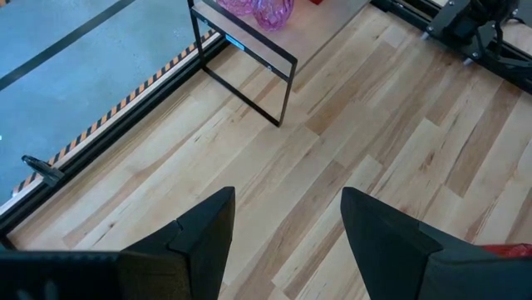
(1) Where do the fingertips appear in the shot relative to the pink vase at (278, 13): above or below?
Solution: Below.
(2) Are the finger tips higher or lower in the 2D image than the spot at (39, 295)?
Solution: Higher.
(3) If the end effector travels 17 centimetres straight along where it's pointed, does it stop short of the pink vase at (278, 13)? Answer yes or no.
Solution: Yes.
